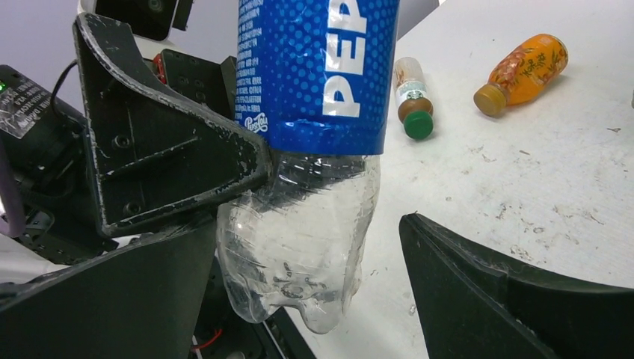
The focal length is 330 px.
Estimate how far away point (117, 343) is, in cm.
7.3
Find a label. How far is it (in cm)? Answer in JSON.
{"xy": [315, 44], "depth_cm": 9.1}
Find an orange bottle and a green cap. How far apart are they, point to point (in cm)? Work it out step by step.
Orange bottle: at (520, 76), depth ≈ 42.3 cm
Green cap: at (419, 123), depth ≈ 46.2 cm
Gap in the image plane ≈ 13.4 cm
Depth gap = 46.2 − 42.3 = 3.9 cm
Total distance = √(gap in the image plane² + depth gap²) = √(13.4² + 3.9²) = 14.0 cm
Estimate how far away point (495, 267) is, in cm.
8.3
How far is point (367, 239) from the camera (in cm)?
41.4
